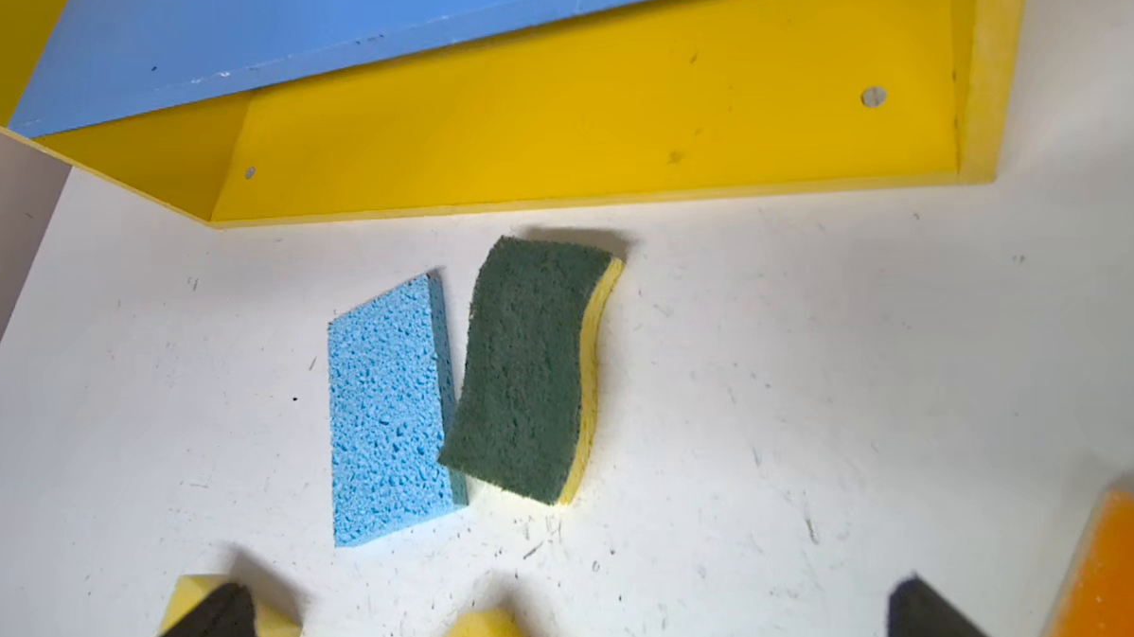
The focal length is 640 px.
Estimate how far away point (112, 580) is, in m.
0.414
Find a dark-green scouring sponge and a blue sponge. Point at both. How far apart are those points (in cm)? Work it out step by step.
Dark-green scouring sponge: pixel (522, 429), depth ≈ 28.9 cm
Blue sponge: pixel (389, 342), depth ≈ 35.3 cm
Offset across the image ≈ 8.3 cm
Depth offset = 35.3 - 28.9 = 6.4 cm
Straight-line distance = √(offset across the image² + depth offset²) = √(8.3² + 6.4²) = 10.5 cm
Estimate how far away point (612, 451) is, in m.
0.288
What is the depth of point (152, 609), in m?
0.388
